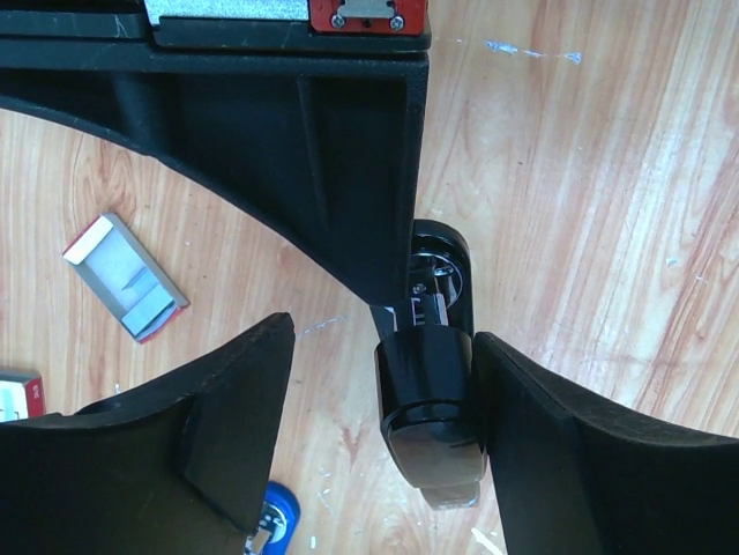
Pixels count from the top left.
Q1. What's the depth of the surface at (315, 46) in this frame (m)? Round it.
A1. about 0.08 m

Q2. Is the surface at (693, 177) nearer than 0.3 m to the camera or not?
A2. yes

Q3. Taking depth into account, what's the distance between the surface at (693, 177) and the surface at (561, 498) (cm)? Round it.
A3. about 18 cm

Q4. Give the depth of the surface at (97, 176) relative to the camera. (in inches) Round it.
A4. about 10 in

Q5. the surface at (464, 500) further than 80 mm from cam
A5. yes

